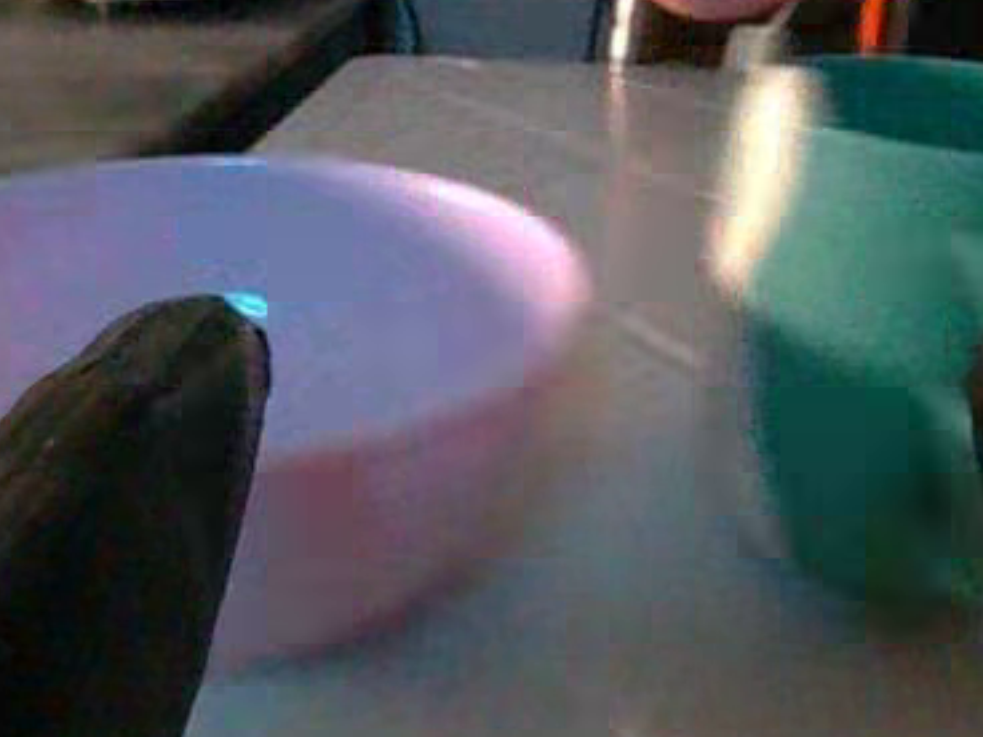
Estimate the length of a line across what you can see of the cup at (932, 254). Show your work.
Physical size ≈ 11.3 cm
Opposite edges: (850, 594), (979, 64)
Apparent size = √((979 - 850)² + (594 - 64)²) = 545 px
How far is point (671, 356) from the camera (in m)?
0.321
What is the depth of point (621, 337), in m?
0.332
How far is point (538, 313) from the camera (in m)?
0.228
